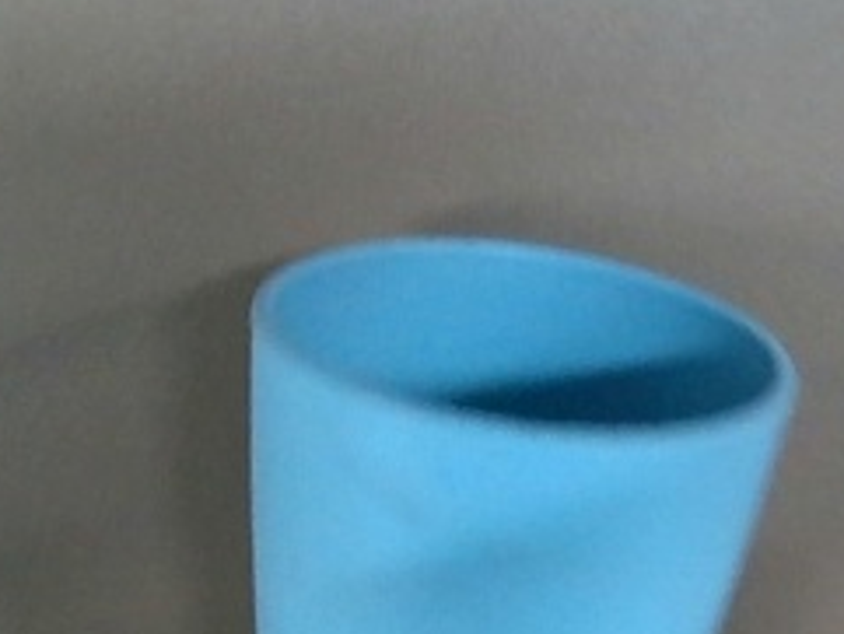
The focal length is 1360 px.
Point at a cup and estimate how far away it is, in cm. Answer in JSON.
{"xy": [513, 439], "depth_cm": 16.4}
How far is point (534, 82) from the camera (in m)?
0.211
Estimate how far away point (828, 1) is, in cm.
20.8
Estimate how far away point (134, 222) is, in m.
0.215
